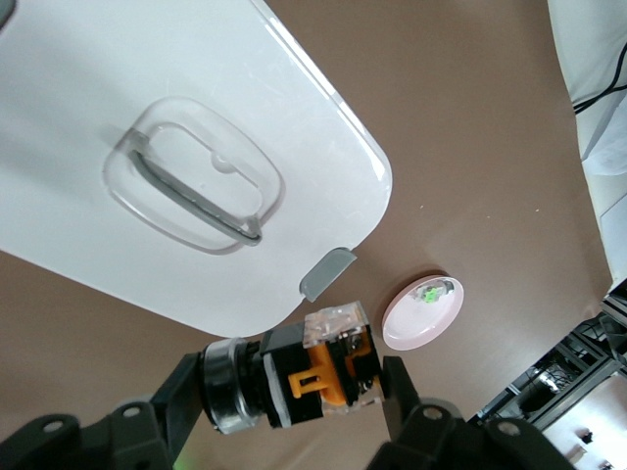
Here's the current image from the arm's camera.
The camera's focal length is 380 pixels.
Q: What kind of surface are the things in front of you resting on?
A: They are resting on a smooth brown tabletop.
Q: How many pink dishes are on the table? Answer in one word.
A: One
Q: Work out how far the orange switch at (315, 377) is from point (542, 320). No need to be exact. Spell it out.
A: One hundred five centimetres.
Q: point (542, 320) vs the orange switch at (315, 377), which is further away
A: Point (542, 320).
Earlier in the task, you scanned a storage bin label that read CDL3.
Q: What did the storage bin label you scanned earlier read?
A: CDL3
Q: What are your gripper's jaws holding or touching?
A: A black cylindrical device with orange parts
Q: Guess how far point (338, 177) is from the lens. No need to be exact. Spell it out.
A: Thirty-two centimetres.
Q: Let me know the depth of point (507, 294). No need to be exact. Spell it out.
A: Eighty-five centimetres.
